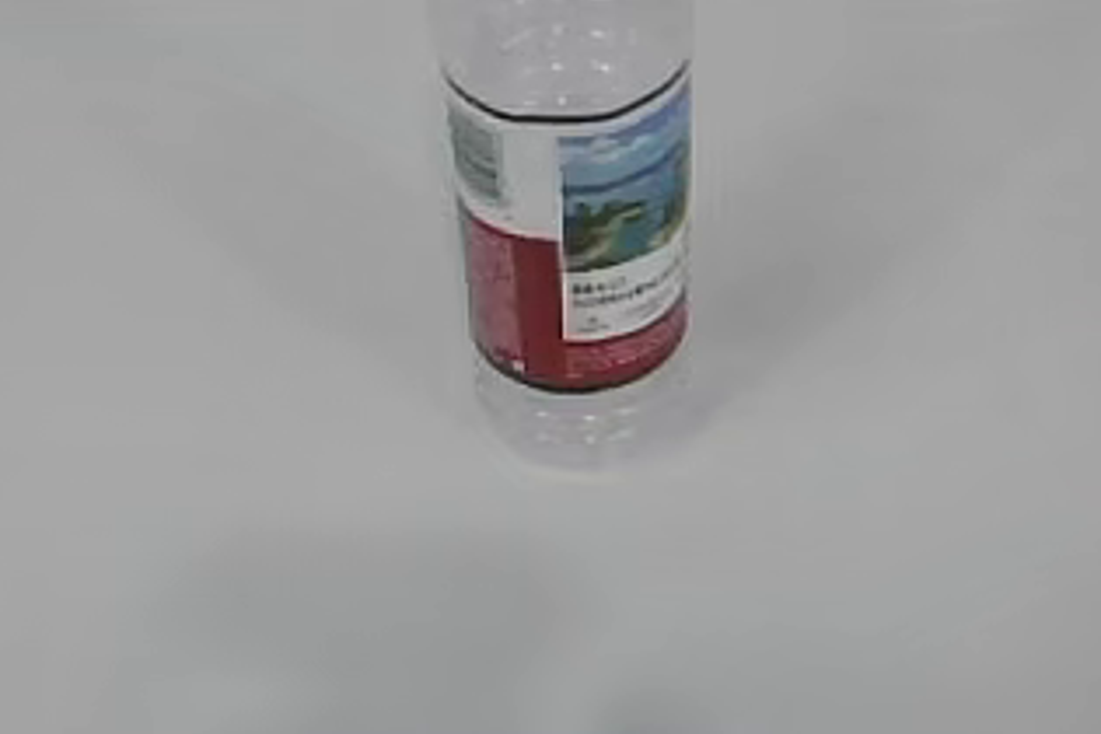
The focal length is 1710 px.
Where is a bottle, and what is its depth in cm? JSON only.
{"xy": [564, 155], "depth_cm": 41.1}
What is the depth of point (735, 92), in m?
0.616
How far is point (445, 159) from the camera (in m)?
0.594
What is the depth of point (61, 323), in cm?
54.1
